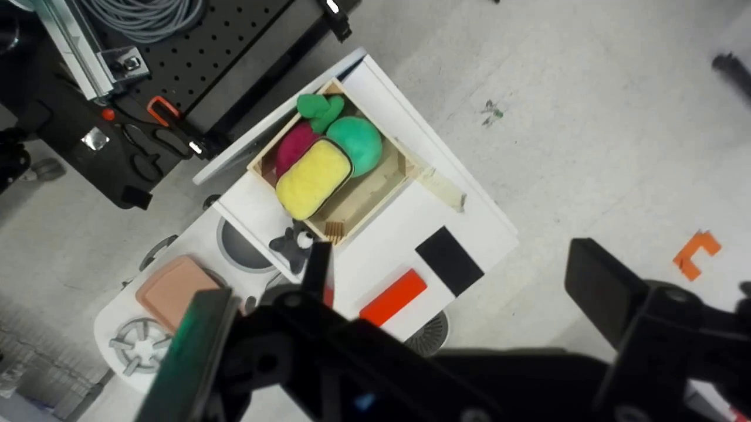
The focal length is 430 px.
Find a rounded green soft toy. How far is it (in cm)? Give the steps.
Location: (353, 132)
Opposite edges: (343, 117), (373, 168)
Size in the image = sqrt((373 - 343)**2 + (168 - 117)**2) = 59 px
Physical size ~ 6.1 cm
Distance = focal length * physical size / size in the image = 430 * 6.1 / 59 = 44.5 cm
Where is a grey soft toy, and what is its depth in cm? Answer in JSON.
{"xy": [293, 245], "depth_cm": 50.0}
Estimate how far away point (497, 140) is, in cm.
131.7
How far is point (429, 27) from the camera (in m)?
1.237
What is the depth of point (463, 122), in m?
1.300
